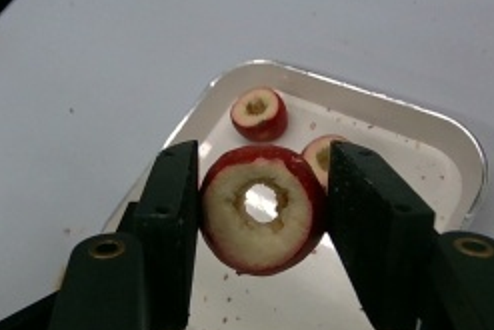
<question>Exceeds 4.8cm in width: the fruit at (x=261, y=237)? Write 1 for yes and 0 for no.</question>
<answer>0</answer>
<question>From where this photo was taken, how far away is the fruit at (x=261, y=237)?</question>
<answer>about 8.1cm</answer>
